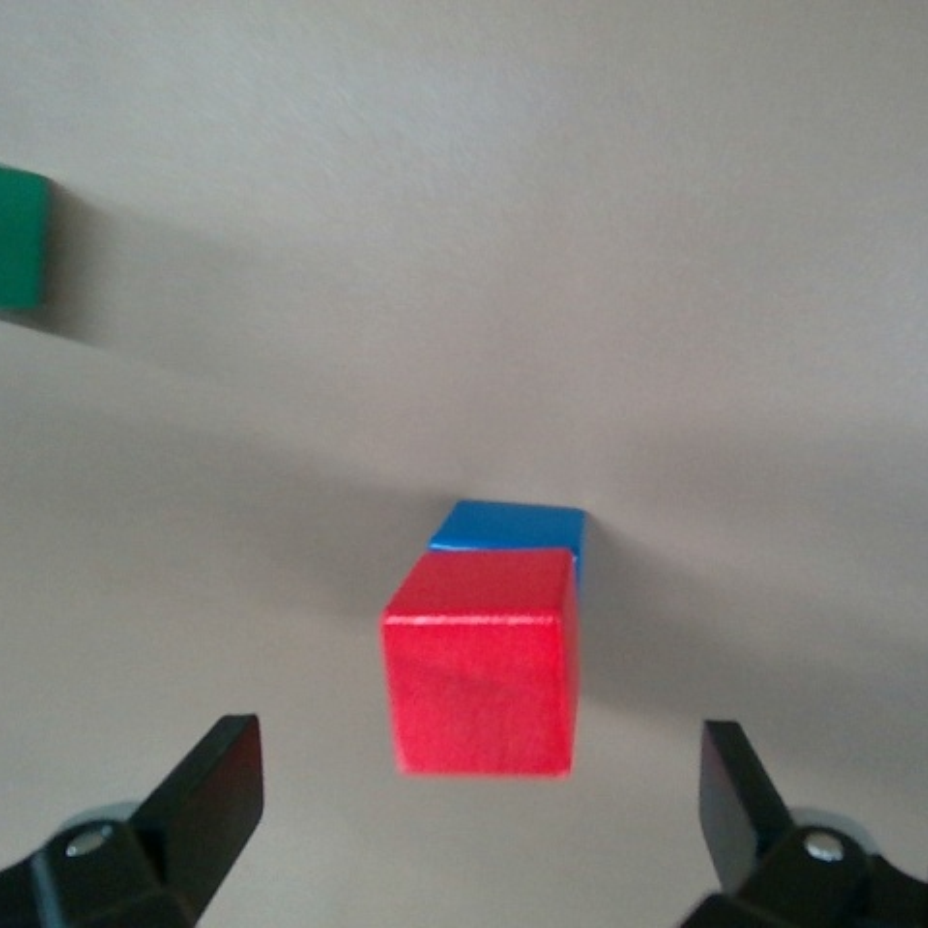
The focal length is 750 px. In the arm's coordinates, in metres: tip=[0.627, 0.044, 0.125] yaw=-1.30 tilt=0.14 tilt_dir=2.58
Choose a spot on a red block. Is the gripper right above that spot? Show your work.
Red block: pixel (482, 689)
Spot straight below the gripper: (514, 650)
Offset right in the image ≈ -0.010 m
Offset up in the image ≈ -0.012 m
Image right, in the arm's axes = (cos(yaw), sin(yaw)) = (cos(-1.30), sin(-1.30)) = (0.267, -0.964)
Image up, in the arm's axes = (-sin(yaw), cos(yaw)) = (0.964, 0.267)
Move = offset right * image right + offset up * image up = -0.010 * (0.267, -0.964) + (-0.012) * (0.964, 0.267) = (-0.014, 0.006) m
New position = tip + move = (0.627, 0.044) + (-0.014, 0.006) = (0.613, 0.050) m
Distance to move = sqrt((-0.014)^2 + 0.006^2) = 0.015 m
Lined up (within 0.02 m)? 0.015 < 0.02, so yes
